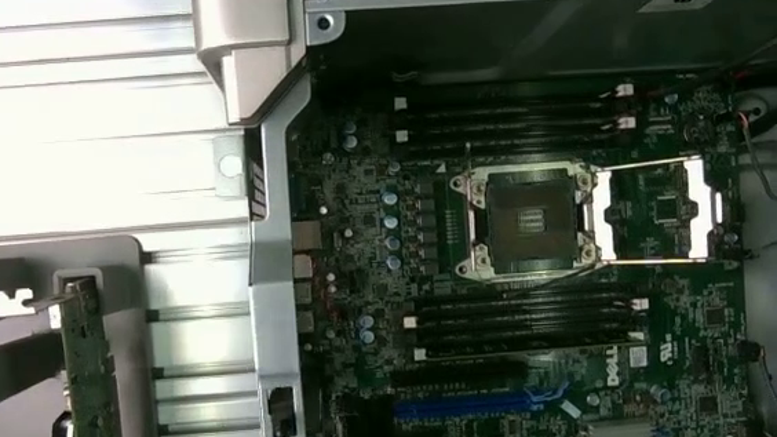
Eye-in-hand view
Edge to edge, how wide is the square chip seen at [533, 214]? No need to be exact.

2 in.

Estimate the distance between the camera and the square chip seen at [533, 214]. No need to be exact.

14 in.

